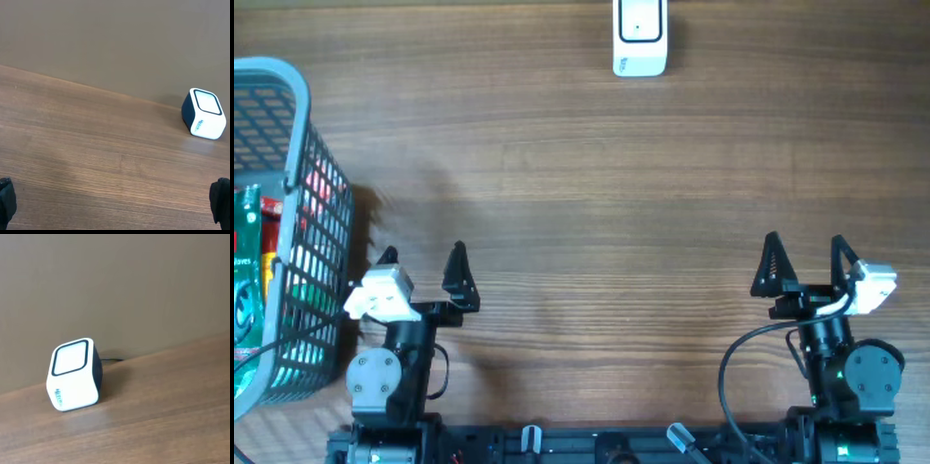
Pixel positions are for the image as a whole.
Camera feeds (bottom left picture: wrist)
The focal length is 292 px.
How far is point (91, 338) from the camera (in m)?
0.63
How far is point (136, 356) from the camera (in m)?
0.65
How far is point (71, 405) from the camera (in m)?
0.52
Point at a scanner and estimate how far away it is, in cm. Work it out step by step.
Position in the image: (74, 374)
Endpoints: (46, 381), (101, 368)
Size in the image = sqrt((101 - 46)**2 + (381 - 368)**2) = 57 px
True size ~ 10.2 cm
Depth = focal length * true size / size in the image = 292 * 10.2 / 57 = 52.3 cm
